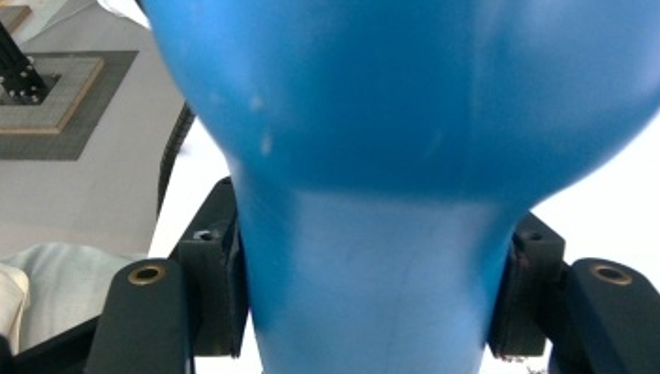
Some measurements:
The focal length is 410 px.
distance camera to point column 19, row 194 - 1155 mm
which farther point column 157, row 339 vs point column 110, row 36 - point column 110, row 36
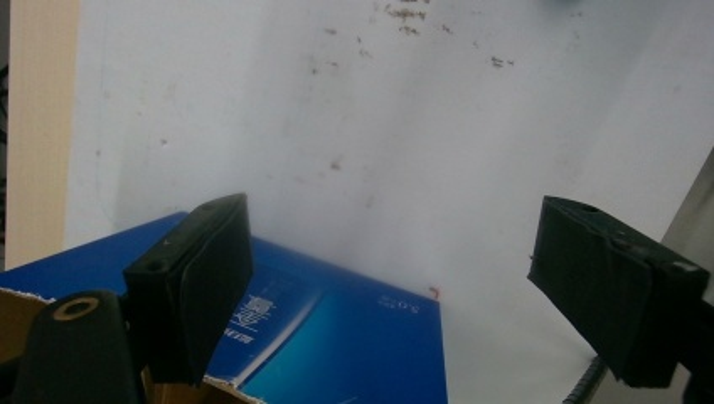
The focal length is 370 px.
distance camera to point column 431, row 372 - 220 mm
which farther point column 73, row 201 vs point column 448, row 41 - point column 73, row 201
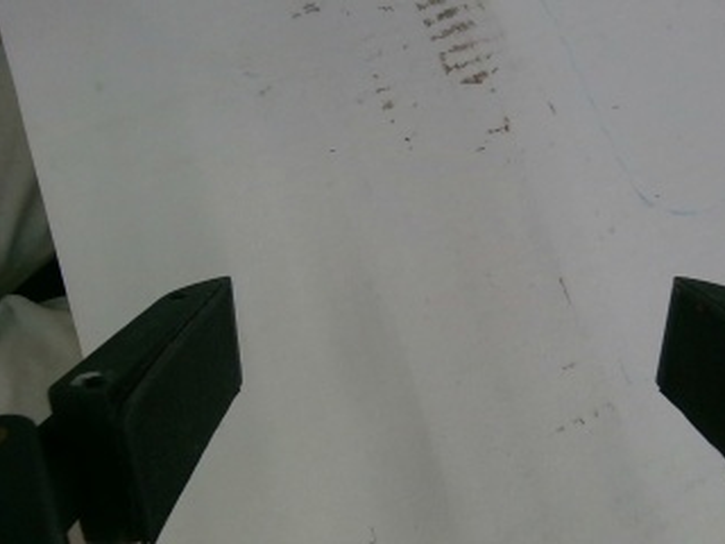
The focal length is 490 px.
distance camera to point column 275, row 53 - 279 mm
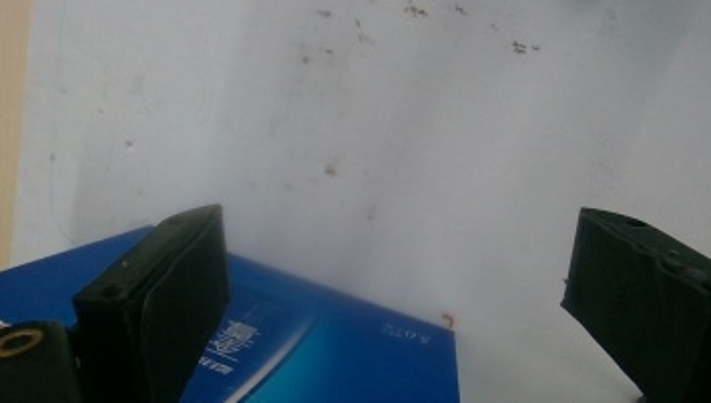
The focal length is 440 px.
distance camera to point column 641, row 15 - 259 mm
